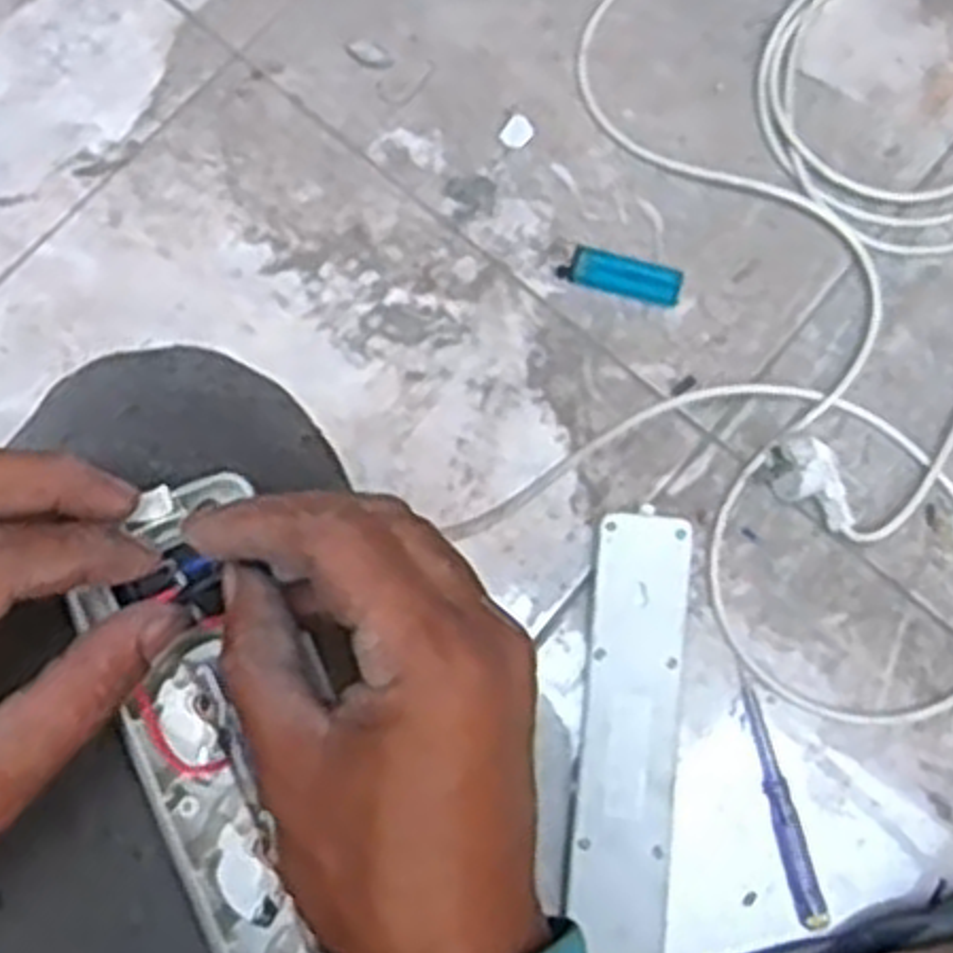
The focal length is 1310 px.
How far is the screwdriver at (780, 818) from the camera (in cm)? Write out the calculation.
Edge pixels: (740, 674), (818, 931)
True size across the view ≈ 14.5 cm
Size in pixels = √((818 - 740)² + (931 - 674)²) = 269 px
Distance from the camera = focal length · true size / size in pixels = 1310 · 14.5 / 269 = 70.6 cm
